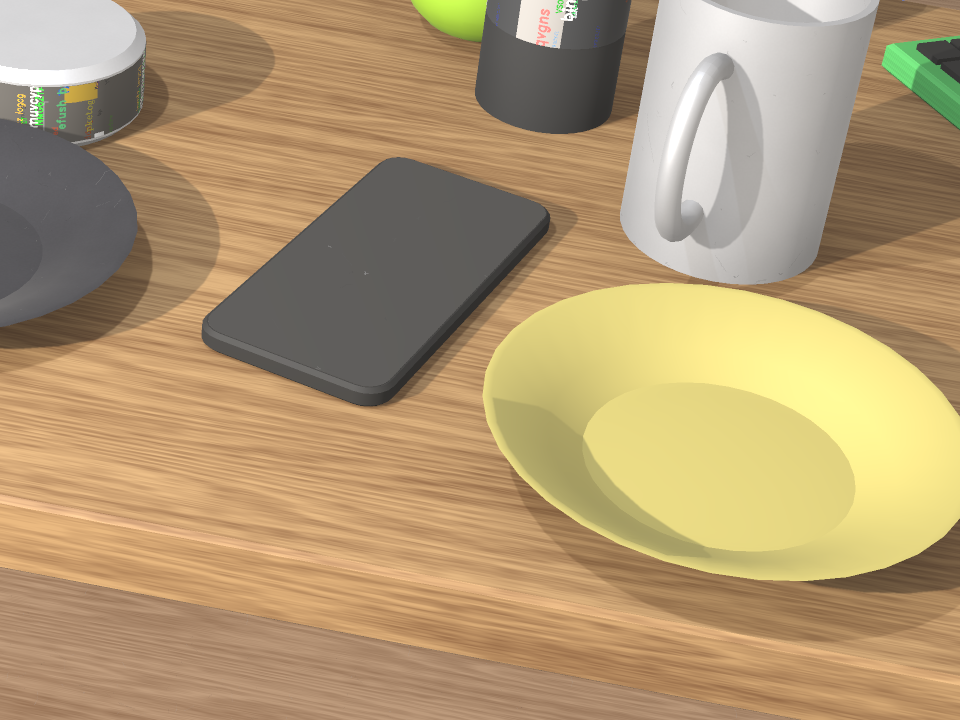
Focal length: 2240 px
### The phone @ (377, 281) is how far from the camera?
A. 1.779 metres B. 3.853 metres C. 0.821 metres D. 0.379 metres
C

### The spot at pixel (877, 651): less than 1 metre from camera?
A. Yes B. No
A

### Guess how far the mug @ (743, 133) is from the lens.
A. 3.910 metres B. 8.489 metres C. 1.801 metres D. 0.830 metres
D

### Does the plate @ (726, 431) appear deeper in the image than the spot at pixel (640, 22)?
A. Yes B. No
B

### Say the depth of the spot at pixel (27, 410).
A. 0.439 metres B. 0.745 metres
B

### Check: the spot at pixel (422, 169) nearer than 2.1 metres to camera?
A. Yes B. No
A

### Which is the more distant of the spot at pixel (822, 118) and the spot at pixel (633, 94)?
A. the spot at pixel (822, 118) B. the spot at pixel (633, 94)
B

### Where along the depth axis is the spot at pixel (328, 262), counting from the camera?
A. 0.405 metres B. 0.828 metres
B

